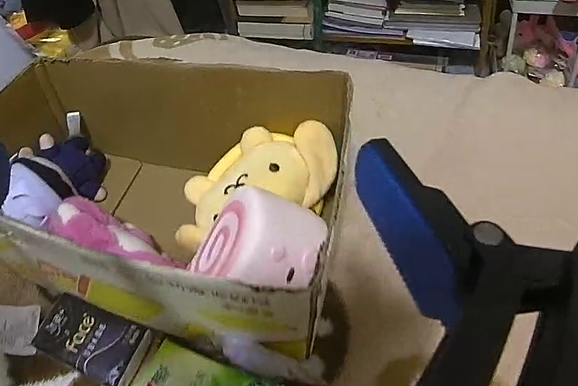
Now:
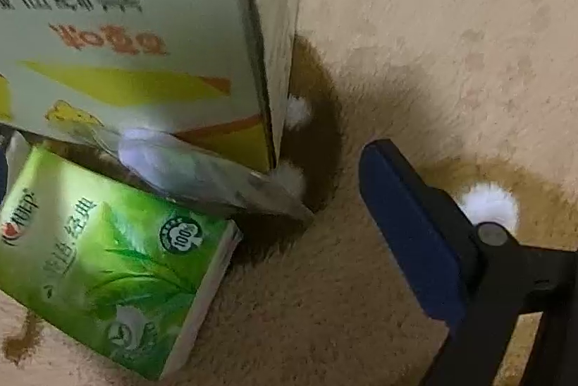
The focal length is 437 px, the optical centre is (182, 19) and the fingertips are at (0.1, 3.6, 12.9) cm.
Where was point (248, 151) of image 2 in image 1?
[295, 350]
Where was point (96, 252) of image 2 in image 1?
out of view
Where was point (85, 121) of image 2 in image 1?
[207, 332]
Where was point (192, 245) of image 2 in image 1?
out of view
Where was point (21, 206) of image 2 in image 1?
[158, 373]
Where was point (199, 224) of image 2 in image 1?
out of view
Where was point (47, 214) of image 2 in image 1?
[176, 378]
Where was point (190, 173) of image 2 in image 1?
[264, 361]
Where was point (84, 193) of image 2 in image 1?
[199, 367]
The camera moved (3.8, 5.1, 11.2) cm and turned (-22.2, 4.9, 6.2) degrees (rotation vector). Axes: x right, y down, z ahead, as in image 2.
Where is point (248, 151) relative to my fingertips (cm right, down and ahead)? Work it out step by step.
In image 1: (295, 350)
Lens distortion: too large to triangulate
Estimated depth ≈ 12.3 cm
Right of the camera = (x - centre x) · depth / focal length = (248 - 182) · 12.3 / 437 = 1.9 cm
Down from the camera = (y - centre y) · depth / focal length = (151 - 19) · 12.3 / 437 = 3.7 cm
Offset = (right, down, depth) - fingertips = (1.9, 3.7, 12.3) - (0.1, 3.6, 12.9) = (1.8, 0.1, -0.6) cm
Between the fingers? yes
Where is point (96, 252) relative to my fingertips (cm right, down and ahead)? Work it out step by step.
In image 1: out of view, so can't triangulate
Estimated depth ≈ 11.2 cm
Right of the camera ≈ -2.5 cm
Down from the camera ≈ 6.7 cm
Offset = (right, down, depth) - fingertips = (-2.5, 6.7, 11.2) - (0.1, 3.6, 12.9) = (-2.6, 3.1, -1.7) cm
Between the fingers? no
